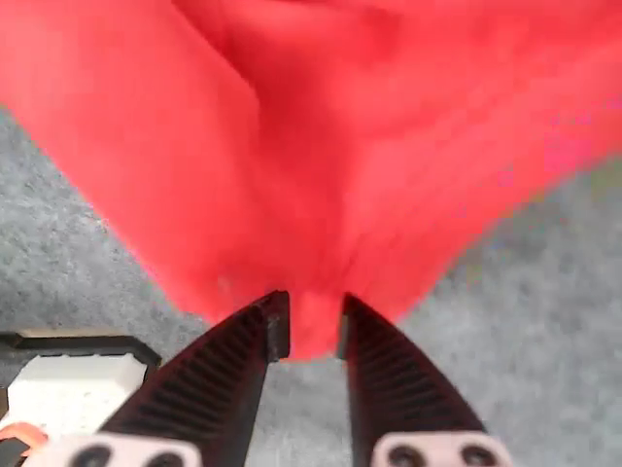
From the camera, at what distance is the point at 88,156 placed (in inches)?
5.12

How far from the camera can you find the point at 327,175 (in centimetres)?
12.7

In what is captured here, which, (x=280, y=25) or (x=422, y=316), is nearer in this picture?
(x=280, y=25)

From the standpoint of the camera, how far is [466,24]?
0.108 metres

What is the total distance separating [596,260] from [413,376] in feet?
0.268

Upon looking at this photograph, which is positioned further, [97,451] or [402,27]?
[402,27]

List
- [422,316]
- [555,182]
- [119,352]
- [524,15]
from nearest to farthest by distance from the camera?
[524,15], [555,182], [422,316], [119,352]

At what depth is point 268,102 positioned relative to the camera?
4.68 inches

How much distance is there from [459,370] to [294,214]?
92 millimetres

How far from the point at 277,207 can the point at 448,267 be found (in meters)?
0.059

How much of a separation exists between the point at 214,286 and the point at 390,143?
0.075 meters

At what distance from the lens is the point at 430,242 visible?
0.441 feet

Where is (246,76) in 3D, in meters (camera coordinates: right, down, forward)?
(-0.020, -0.041, 0.115)

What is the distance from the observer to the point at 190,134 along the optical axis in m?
0.124

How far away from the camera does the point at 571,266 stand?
14.0 cm

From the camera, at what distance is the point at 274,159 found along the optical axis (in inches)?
5.02

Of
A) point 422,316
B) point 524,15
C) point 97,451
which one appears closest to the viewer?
point 97,451

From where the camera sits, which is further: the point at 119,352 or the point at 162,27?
the point at 119,352

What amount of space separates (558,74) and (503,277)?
0.065 meters

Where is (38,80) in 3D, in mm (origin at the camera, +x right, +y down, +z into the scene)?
(-77, -42, 120)

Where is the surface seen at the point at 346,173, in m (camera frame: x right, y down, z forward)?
(0.007, -0.017, 0.125)

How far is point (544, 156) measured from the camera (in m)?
0.122

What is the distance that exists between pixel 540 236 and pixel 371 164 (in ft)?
0.192
